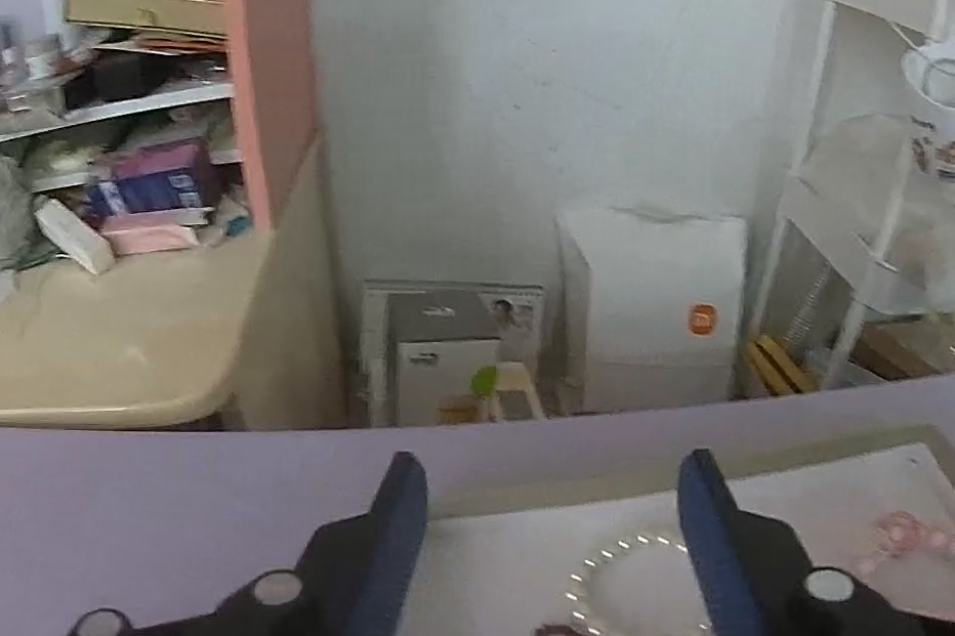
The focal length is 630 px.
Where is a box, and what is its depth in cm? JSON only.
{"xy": [445, 336], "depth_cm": 54.4}
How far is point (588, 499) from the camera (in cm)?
28.1
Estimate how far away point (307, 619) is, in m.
0.072
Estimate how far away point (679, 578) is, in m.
0.260
